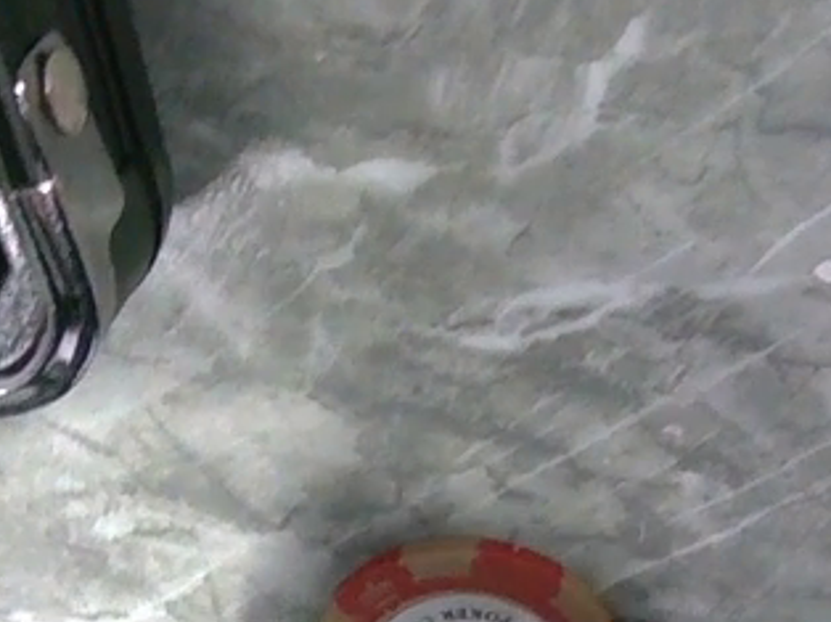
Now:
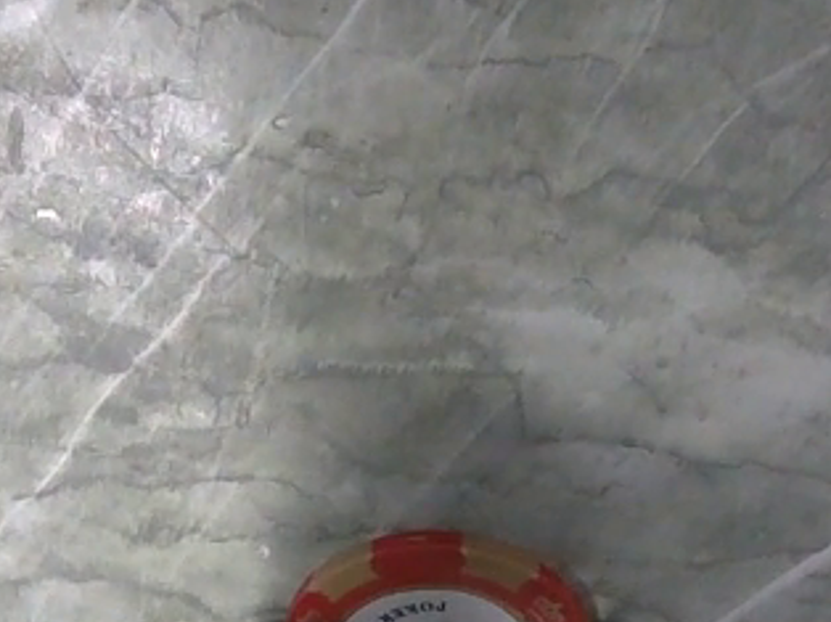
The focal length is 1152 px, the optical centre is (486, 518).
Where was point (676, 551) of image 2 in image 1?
out of view
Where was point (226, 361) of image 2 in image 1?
[749, 571]
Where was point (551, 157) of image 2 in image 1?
out of view
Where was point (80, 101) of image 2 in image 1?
[758, 357]
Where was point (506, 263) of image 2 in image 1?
out of view
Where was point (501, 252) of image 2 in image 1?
out of view
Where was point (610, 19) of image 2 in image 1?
out of view
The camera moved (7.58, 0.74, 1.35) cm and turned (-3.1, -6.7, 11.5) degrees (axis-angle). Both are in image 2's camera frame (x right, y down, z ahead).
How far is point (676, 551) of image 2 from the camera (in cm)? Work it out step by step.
Match in image 1: out of view, so can't triangulate
Estimated depth ≈ 13.8 cm
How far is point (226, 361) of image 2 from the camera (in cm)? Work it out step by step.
Match in image 1: (749, 571)
Lens distortion: small
With the camera's turn undone = (749, 571) rotated by (3.1, 6.7, -11.5) degrees = (894, 441)
Parallax in x = 894 − 226 = 668 px
Pixels from centre = 894 − 486 = 408 px
Depth = (focal length × move right − pixels from centre × move ahead) / parallax = (1152 × 7.58 − 408 × 1.35) / 668 = (8732.16 − 550.8) / 668 = 8181.36 / 668 = 12.2 cm
